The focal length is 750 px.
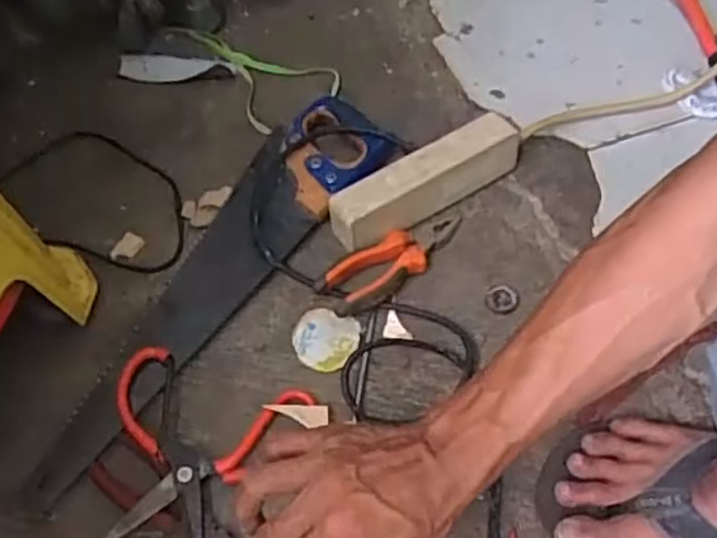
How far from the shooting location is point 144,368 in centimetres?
65.0

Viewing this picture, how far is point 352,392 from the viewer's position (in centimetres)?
64.9

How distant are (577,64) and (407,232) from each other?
31.6cm

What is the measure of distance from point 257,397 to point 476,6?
0.56 m

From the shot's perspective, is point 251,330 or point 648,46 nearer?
point 251,330

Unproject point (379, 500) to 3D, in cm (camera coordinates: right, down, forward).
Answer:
(1.2, 12.9, 42.0)

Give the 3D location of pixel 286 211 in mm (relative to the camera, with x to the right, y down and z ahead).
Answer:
(-70, -56, 737)

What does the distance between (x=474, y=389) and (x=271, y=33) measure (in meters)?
0.61

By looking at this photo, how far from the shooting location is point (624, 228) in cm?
42.0

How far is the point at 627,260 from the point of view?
41.5 centimetres

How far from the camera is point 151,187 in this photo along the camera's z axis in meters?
0.77

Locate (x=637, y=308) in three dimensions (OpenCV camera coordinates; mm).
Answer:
(151, 21, 409)

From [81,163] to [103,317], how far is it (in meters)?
0.18

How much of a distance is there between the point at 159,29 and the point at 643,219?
0.67 meters

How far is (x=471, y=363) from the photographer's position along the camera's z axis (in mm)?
656

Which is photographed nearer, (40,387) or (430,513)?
(430,513)

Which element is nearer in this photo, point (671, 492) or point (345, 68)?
point (671, 492)

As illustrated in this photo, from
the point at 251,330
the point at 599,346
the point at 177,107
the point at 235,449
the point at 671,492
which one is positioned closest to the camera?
the point at 599,346

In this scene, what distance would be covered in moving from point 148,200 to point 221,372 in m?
0.21

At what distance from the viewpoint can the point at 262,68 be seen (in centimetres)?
87.1

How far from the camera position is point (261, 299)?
0.69m

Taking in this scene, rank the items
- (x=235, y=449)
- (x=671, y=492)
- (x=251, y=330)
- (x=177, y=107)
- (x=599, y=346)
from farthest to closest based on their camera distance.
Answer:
1. (x=177, y=107)
2. (x=251, y=330)
3. (x=235, y=449)
4. (x=671, y=492)
5. (x=599, y=346)

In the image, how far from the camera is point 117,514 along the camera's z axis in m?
0.59
